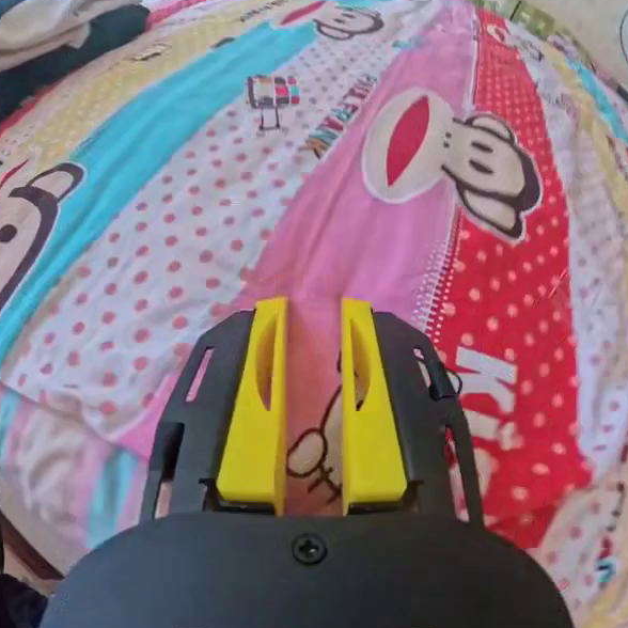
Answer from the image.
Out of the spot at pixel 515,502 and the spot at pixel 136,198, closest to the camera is the spot at pixel 515,502.
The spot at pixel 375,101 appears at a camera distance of 25.6 cm.
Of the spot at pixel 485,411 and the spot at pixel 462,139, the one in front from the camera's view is the spot at pixel 485,411.
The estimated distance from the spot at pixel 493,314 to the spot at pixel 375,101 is 23.9 cm.
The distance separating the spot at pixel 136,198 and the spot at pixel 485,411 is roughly 25.7 cm.
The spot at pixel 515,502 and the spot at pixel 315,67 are 42.3 cm apart.
